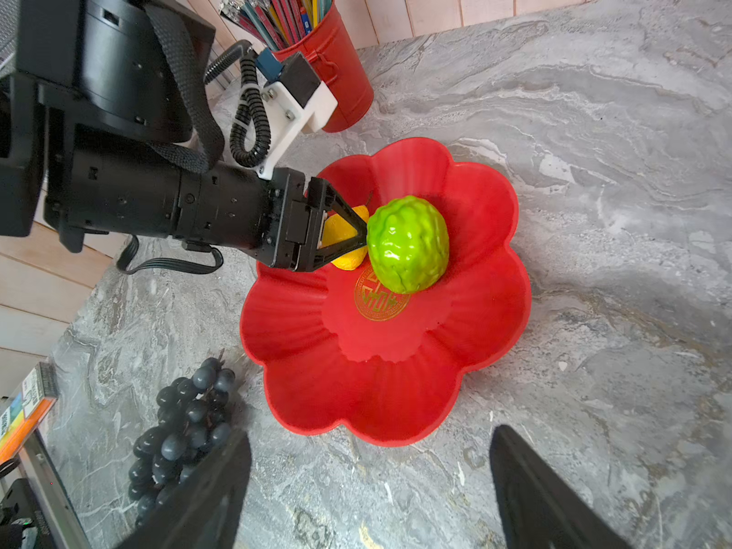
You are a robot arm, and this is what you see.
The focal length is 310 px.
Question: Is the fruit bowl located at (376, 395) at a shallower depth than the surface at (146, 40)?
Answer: No.

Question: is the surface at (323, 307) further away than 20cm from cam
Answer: Yes.

